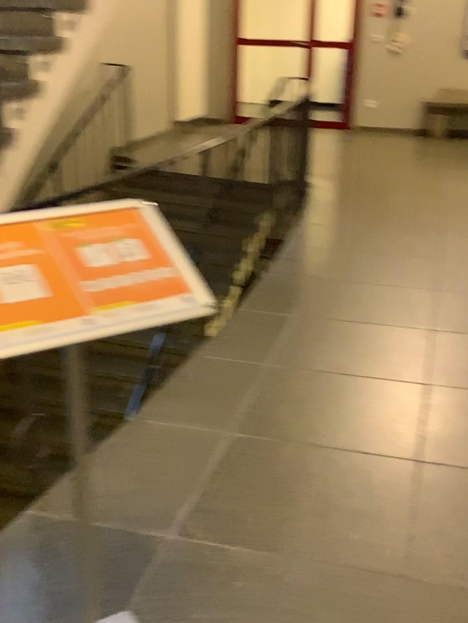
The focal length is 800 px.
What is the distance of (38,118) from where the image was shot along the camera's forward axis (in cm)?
366

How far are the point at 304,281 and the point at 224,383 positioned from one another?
146 cm

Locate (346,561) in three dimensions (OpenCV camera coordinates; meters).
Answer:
(0.32, 0.71, 2.25)

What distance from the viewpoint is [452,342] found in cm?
385

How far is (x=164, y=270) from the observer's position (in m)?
1.53

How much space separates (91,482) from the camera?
2599 millimetres

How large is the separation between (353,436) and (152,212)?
1.59 metres

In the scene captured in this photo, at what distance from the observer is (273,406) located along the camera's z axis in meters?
3.16

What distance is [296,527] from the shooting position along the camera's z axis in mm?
2404

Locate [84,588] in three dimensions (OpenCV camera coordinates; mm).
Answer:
(-398, 737, 2100)

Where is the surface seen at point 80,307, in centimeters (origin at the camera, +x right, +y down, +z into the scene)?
(-27, -1, 141)

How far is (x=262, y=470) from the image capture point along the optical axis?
2.71m

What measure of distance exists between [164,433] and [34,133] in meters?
1.56

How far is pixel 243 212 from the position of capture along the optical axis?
4.70 m

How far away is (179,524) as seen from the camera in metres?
2.40
